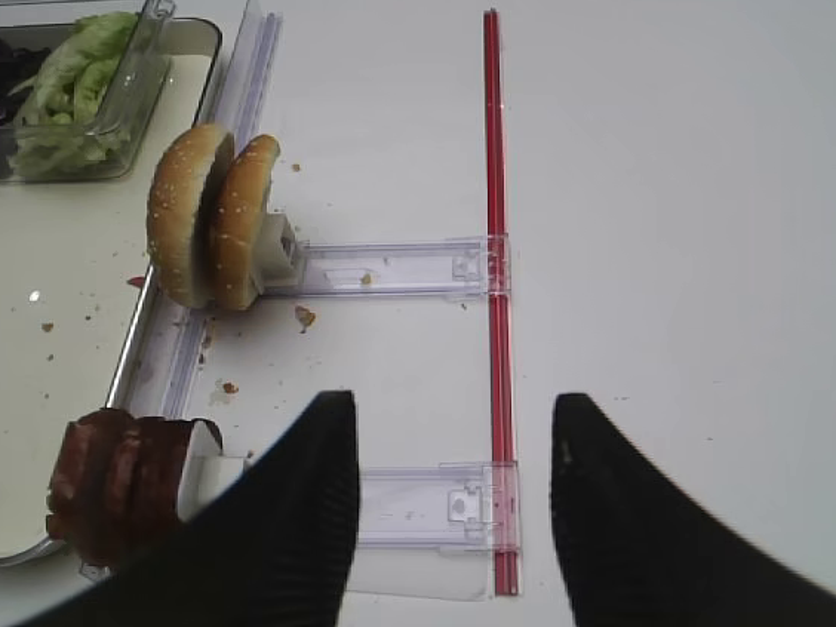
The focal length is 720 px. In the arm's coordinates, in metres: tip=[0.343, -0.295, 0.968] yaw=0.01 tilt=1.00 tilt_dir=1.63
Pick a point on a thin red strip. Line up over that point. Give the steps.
Thin red strip: at (492, 240)
Going straight down, the gripper lands at: (487, 615)
Error right in the picture: about 0.007 m
Error up in the picture: about 0.181 m
Picture right, in the arm's axes = (cos(yaw), sin(yaw)) = (cos(0.01), sin(0.01)) = (1.000, 0.010)
Picture up, in the arm's axes = (-sin(yaw), cos(yaw)) = (-0.010, 1.000)
Move = error right * picture right + error up * picture up = 0.007 * (1.000, 0.010) + 0.181 * (-0.010, 1.000) = (0.005, 0.181) m
Target = tip + move = (0.343, -0.295) + (0.005, 0.181) = (0.348, -0.114) m
Length of the move = sqrt(0.005^2 + 0.181^2) = 0.181 m
Lined up before the move (within 0.02 m)? 0.181 >= 0.02, so no
